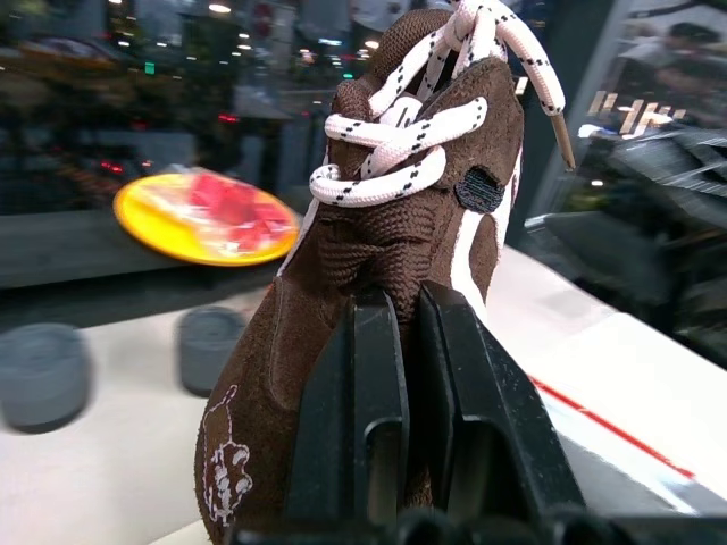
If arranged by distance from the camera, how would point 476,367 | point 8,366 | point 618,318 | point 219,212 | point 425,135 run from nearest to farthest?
point 476,367
point 425,135
point 8,366
point 219,212
point 618,318

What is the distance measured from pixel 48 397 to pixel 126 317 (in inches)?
5.59

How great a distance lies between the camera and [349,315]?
0.083 m

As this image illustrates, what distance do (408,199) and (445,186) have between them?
0.011 metres

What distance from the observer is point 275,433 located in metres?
0.094

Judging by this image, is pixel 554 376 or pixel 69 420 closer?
pixel 69 420

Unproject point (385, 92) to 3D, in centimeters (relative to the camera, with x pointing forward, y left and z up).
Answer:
(11.9, -0.6, 4.8)

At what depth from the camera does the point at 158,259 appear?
443mm

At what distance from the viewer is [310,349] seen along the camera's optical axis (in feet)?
0.342

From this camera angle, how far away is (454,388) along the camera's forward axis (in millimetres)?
65

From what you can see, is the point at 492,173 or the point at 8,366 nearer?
the point at 492,173

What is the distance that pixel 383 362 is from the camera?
0.224ft

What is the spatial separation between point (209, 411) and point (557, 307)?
0.613m

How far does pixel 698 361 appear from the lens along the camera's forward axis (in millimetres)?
595

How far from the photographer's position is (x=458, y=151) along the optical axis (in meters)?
0.104

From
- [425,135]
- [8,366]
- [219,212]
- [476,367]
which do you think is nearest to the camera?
[476,367]

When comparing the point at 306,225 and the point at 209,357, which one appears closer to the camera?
the point at 306,225

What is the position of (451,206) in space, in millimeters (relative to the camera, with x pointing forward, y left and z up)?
(106, -20, 16)

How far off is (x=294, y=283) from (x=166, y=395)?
0.339m

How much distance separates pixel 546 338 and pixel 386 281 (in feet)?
1.707

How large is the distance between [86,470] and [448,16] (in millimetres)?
365

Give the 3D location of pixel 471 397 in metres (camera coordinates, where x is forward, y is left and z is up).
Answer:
(0.063, -0.015, -0.018)

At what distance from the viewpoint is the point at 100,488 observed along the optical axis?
1.016 ft
